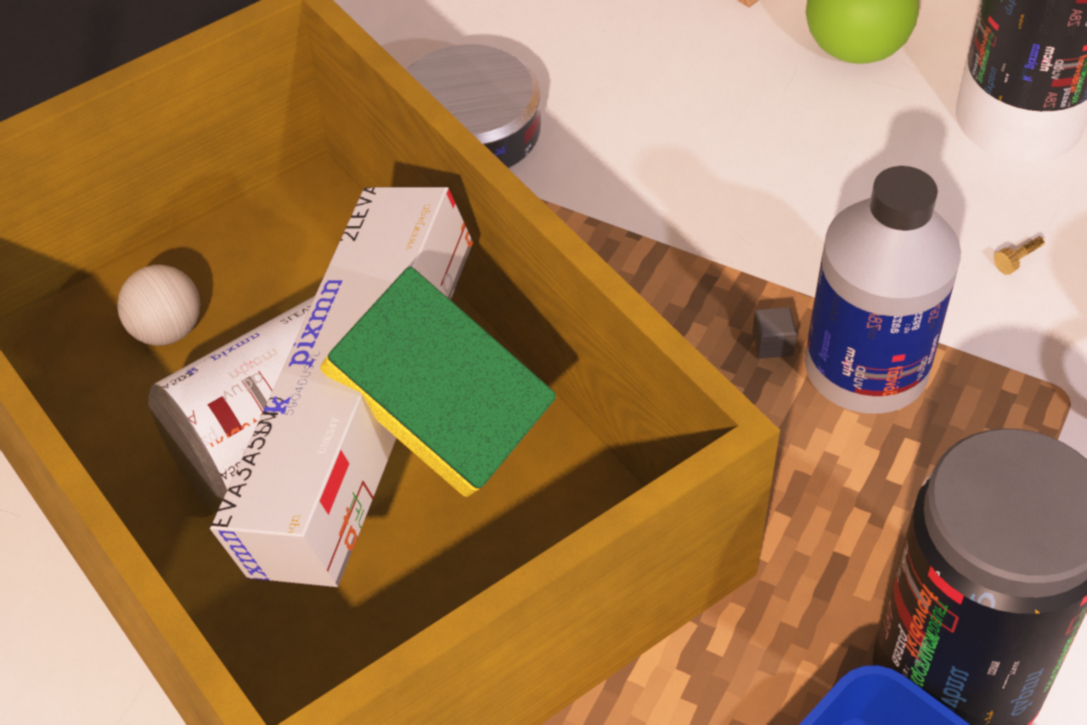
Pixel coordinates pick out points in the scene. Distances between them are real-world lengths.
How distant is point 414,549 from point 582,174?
272 millimetres

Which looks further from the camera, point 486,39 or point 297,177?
point 486,39

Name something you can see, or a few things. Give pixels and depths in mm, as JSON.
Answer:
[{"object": "block", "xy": [774, 333], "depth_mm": 890}, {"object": "jar", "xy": [991, 576], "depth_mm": 657}]

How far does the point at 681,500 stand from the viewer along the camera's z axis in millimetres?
712

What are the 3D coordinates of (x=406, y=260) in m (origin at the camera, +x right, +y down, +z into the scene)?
(-0.063, -0.047, 0.784)

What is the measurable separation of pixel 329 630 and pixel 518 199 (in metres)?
0.224

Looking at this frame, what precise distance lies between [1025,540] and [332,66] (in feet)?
1.509

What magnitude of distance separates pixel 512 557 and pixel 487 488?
0.139ft

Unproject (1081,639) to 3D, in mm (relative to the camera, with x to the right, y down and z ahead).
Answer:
(253, 130, 799)

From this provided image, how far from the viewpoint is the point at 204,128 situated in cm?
92.5

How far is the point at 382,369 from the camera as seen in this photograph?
73.5cm

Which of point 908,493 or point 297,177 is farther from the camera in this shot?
point 297,177

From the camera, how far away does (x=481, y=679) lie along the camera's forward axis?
704mm

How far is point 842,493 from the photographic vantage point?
85.1 cm

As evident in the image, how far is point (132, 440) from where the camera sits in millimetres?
874

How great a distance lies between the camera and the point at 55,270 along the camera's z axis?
0.924 meters

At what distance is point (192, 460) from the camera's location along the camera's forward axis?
80.9 centimetres
